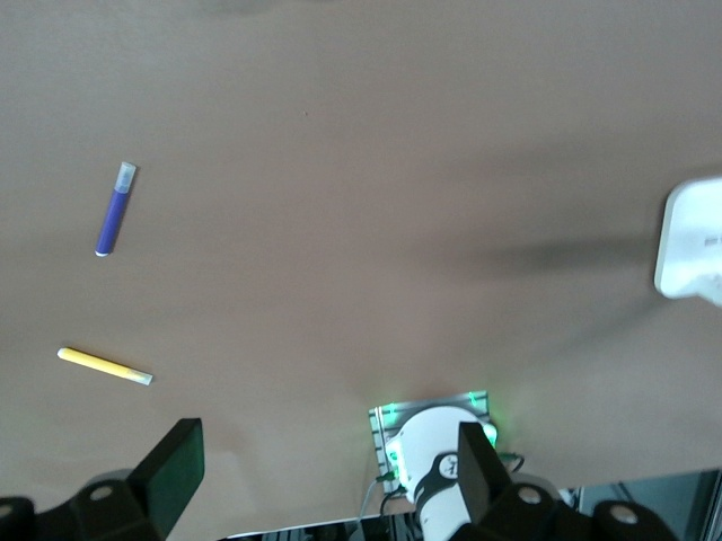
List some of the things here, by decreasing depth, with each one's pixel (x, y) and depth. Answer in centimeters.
- yellow marker: [68, 354], 63.3 cm
- white plastic device: [689, 255], 59.8 cm
- blue marker: [117, 203], 54.1 cm

